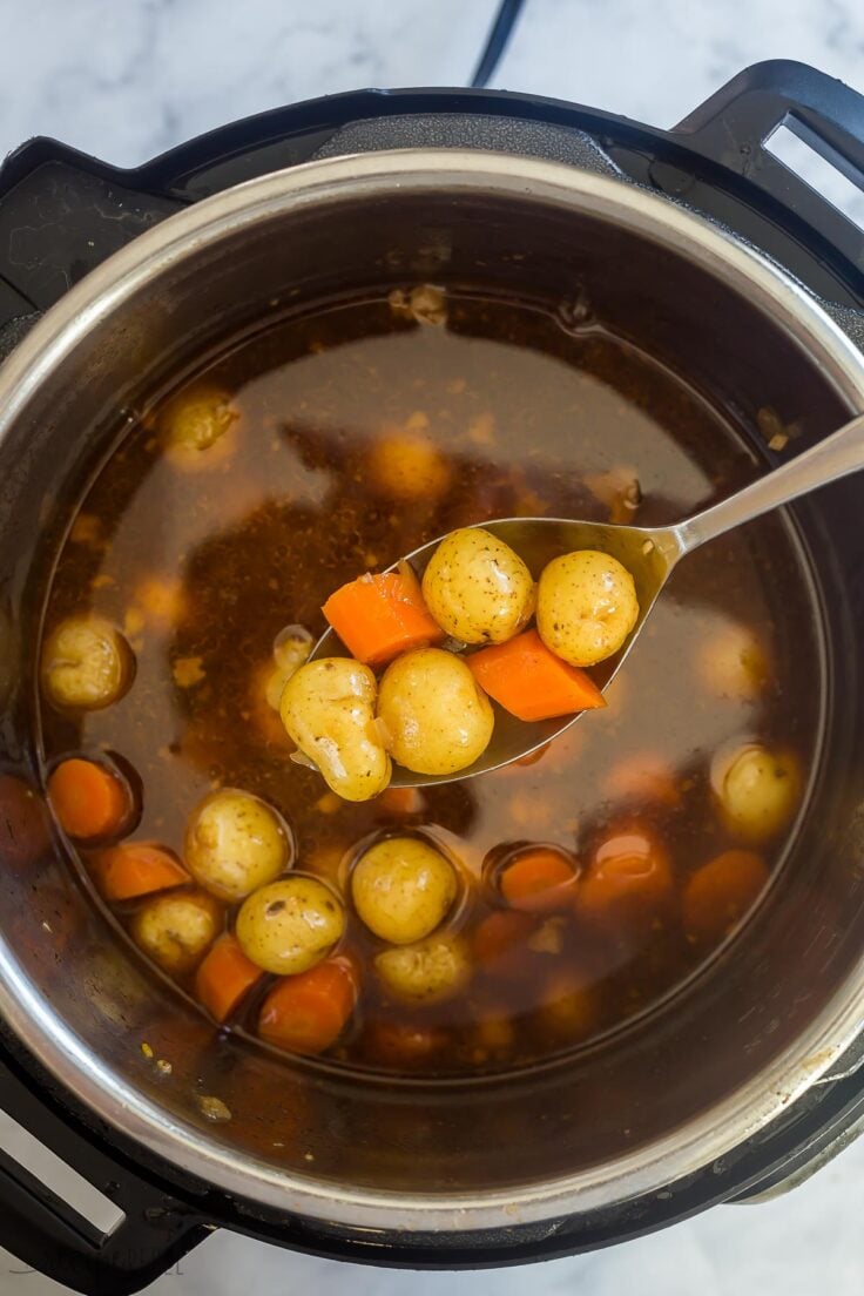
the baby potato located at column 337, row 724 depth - 0.416 m
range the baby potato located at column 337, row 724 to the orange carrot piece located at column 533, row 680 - 0.050 m
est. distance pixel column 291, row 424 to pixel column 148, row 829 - 0.111 m
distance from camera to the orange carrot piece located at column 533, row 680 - 0.429 m
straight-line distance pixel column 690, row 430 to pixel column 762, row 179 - 0.079 m
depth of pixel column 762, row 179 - 0.403 m
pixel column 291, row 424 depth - 0.457 m
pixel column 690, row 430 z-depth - 0.464 m
